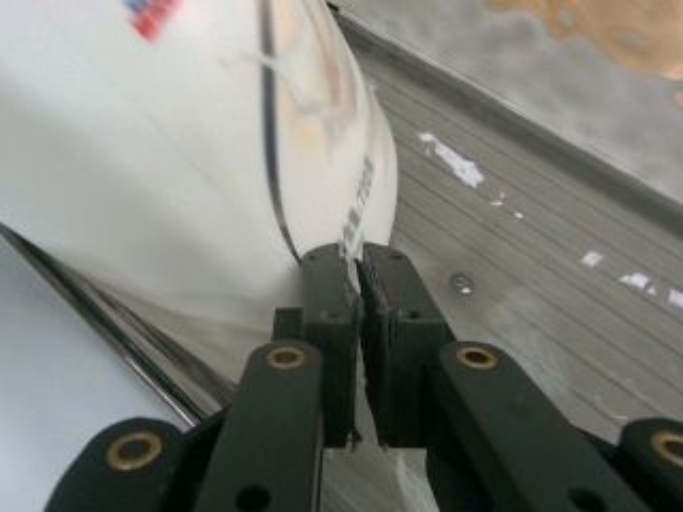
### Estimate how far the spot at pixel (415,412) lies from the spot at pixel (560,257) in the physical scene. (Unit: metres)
0.107 metres

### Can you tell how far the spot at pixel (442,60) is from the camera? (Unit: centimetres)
19.1 centimetres

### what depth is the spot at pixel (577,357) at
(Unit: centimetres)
15.0 centimetres

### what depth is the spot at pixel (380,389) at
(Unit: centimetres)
8.1 centimetres

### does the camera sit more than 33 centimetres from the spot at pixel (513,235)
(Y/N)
N

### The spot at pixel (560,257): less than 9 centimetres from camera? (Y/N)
N

